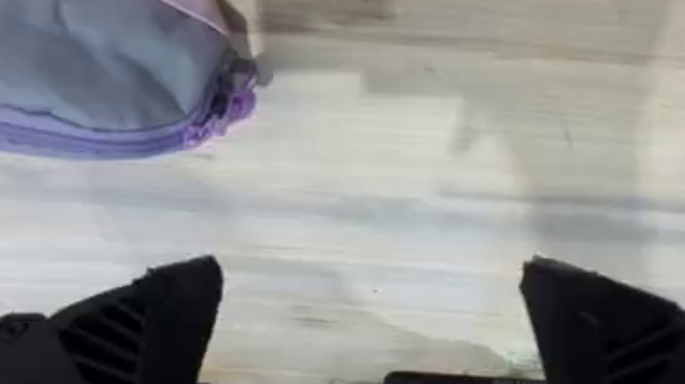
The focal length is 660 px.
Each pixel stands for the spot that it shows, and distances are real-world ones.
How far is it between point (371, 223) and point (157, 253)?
13.6 cm

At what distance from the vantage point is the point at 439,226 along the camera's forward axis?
0.395 m

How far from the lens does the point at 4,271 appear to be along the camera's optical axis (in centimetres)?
42.8

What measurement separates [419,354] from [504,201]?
138 mm

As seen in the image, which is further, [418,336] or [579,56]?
[418,336]

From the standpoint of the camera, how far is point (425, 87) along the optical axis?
34.8cm

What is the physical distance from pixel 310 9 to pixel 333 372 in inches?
10.29

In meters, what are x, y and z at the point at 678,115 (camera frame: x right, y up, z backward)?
(0.181, 0.041, -0.350)

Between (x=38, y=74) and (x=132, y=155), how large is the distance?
4.6 cm

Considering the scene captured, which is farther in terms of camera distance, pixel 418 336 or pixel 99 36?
pixel 418 336

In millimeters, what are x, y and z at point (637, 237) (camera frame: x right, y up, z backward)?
(180, -28, -394)

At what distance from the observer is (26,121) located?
26.8 centimetres

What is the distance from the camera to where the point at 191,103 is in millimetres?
288

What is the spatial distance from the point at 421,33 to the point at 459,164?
7.9cm

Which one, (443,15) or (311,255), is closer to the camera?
(443,15)

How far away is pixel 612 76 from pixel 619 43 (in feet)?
0.057

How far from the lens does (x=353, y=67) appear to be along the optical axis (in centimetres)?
34.3

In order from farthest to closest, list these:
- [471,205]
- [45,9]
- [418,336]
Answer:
[418,336]
[471,205]
[45,9]

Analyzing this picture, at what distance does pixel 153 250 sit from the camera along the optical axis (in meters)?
0.413

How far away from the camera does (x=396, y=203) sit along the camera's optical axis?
15.27 inches

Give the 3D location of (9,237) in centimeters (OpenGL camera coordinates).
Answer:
(-20.5, -2.9, -41.2)

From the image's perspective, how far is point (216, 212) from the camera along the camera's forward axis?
396mm

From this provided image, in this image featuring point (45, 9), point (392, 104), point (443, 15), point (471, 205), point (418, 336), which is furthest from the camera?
point (418, 336)
